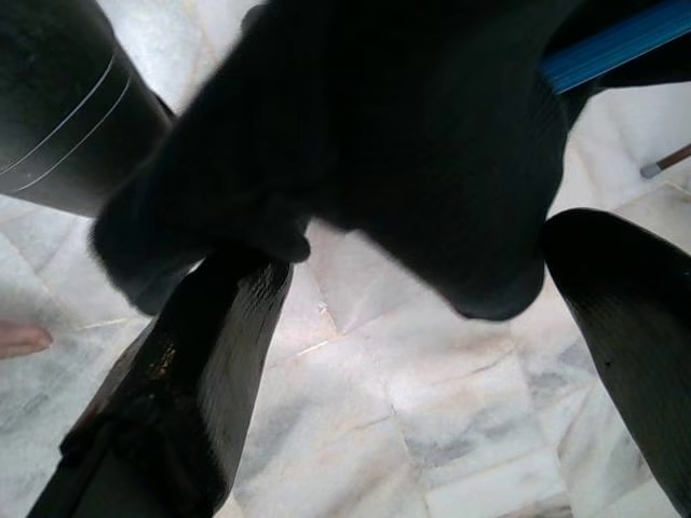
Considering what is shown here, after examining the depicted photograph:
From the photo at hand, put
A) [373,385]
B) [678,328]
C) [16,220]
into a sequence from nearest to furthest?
[678,328] < [16,220] < [373,385]

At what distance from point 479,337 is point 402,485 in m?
0.316

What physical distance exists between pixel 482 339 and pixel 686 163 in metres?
0.561

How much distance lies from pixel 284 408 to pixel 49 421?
362 mm

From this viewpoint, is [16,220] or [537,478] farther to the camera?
[537,478]

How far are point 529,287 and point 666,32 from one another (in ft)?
0.183

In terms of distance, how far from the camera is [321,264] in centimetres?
72.9

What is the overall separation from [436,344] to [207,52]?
24.08 inches

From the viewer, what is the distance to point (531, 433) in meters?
0.875

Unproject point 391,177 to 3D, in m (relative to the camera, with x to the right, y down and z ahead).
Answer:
(0.007, -0.012, 0.066)

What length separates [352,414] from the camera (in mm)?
774

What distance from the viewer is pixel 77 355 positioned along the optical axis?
26.50 inches

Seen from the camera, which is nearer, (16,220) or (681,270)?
(681,270)

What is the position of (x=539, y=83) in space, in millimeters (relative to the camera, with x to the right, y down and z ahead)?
(35, -31, 78)

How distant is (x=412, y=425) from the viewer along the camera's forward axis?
806mm

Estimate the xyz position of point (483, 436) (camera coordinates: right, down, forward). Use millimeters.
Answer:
(269, 355, 848)

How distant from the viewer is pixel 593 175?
832mm

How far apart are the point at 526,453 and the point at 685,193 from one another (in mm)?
627

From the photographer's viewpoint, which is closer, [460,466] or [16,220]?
[16,220]

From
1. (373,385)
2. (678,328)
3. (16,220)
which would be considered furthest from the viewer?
(373,385)

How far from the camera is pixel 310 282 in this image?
2.377 ft

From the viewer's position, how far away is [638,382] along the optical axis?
72mm

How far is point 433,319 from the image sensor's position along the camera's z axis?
78.4cm
